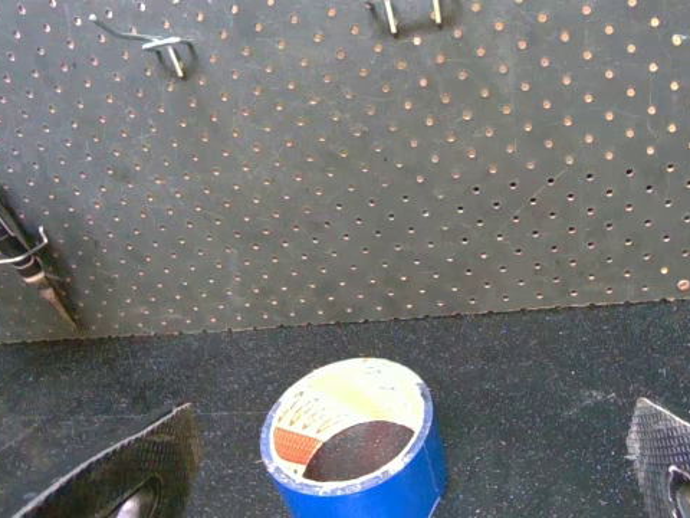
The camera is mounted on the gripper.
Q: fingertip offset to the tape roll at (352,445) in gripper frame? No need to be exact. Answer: Left 40 mm, then down 160 mm, then forward 126 mm.
